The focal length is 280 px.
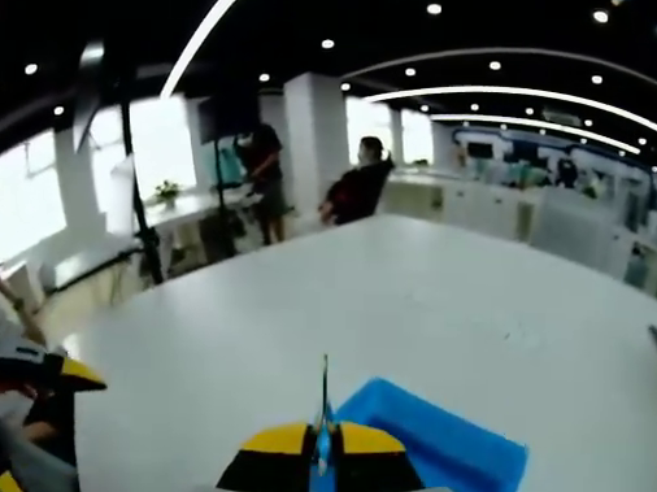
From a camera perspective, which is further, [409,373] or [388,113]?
[388,113]

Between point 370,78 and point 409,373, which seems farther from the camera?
point 370,78

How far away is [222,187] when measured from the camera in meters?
1.70

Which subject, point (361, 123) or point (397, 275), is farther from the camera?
point (361, 123)

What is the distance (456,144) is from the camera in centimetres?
521.0

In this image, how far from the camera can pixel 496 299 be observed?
0.46 meters

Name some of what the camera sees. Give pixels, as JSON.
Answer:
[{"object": "tweezers", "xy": [323, 414]}]

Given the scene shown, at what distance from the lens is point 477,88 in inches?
139.79

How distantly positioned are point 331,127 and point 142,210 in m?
3.65

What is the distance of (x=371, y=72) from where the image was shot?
4017 millimetres

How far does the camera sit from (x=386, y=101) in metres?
5.23

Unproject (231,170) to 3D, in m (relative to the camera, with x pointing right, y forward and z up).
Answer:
(-0.617, 1.669, 0.504)

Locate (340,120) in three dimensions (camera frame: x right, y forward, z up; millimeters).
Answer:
(198, 3976, 1973)

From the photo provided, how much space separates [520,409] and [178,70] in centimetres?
403.9

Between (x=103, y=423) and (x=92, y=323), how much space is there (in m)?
0.35

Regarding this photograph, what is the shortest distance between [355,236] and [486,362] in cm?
61.5

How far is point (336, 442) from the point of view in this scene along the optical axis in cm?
7.5

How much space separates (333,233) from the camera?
0.93 meters
